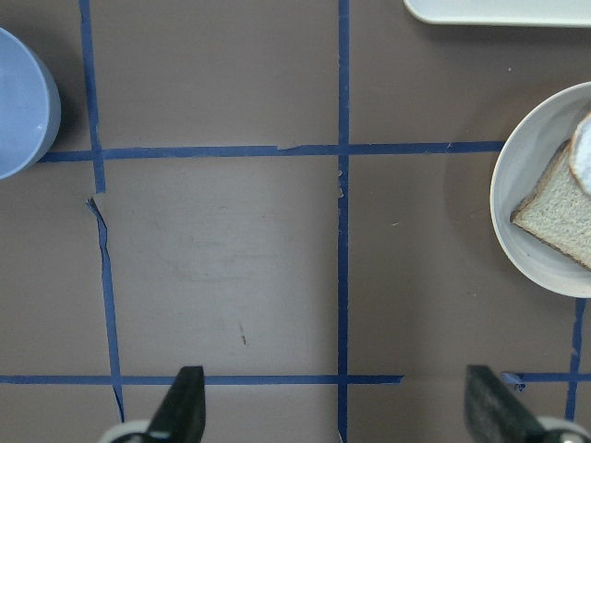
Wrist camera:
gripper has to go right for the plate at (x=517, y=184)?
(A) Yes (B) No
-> (A)
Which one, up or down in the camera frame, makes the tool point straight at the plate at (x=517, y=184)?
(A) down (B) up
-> (B)
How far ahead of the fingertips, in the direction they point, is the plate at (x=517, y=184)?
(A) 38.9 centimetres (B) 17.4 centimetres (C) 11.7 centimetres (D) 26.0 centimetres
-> (D)
